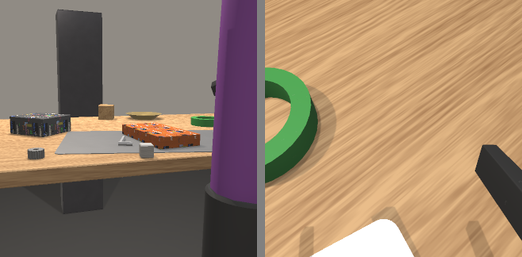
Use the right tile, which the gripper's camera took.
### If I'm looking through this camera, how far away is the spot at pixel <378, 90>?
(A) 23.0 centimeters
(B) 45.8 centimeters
(A) 23.0 centimeters

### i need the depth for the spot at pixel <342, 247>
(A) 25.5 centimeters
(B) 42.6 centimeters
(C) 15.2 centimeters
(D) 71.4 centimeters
(C) 15.2 centimeters

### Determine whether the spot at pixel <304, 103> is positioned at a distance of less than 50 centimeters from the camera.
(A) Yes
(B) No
(A) Yes

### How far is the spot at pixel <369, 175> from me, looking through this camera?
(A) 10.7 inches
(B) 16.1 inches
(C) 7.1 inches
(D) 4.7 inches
(C) 7.1 inches

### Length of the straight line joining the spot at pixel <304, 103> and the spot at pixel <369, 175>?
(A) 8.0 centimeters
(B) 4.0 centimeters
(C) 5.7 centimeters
(A) 8.0 centimeters

